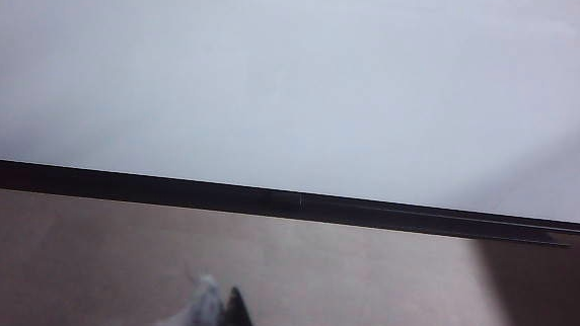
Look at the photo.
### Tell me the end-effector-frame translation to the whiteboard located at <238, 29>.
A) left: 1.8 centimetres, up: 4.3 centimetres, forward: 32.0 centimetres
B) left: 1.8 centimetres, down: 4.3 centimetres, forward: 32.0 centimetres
B

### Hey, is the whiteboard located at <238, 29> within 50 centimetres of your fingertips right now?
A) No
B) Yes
B

